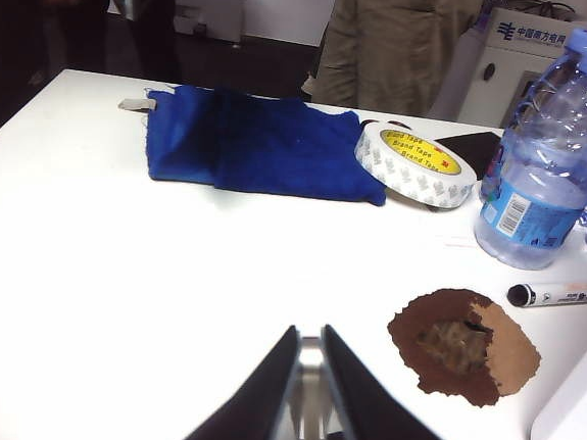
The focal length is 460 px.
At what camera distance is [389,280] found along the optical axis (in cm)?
34.4

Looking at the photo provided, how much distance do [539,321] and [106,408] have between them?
0.289 m

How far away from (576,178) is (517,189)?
4.0cm

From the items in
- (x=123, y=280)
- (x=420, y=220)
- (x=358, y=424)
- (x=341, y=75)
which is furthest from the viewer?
(x=341, y=75)

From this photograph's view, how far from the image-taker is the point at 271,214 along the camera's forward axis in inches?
15.45

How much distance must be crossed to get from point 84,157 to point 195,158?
0.098m

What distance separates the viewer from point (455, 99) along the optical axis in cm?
176.3

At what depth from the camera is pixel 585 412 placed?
212mm

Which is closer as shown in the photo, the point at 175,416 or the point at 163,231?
the point at 175,416

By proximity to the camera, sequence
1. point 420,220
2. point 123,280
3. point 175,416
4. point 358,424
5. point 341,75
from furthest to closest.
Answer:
point 341,75, point 420,220, point 123,280, point 175,416, point 358,424

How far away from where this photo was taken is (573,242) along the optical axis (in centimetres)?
43.0

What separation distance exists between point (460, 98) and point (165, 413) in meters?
1.769

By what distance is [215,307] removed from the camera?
296mm

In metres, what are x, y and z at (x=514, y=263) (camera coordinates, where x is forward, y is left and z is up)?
(0.385, -0.183, -0.037)

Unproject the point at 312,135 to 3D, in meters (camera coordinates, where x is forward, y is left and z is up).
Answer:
(0.497, -0.021, 0.091)

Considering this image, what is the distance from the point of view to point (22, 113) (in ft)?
1.541

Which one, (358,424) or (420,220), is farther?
(420,220)

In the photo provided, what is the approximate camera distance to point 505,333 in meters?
0.318

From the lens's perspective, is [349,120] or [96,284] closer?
[96,284]

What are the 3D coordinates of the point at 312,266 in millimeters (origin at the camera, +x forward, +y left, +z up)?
(343, -14, -35)

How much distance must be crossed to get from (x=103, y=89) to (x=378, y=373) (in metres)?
0.455

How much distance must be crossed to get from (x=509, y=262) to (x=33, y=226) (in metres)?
0.370

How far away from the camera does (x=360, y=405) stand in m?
0.067
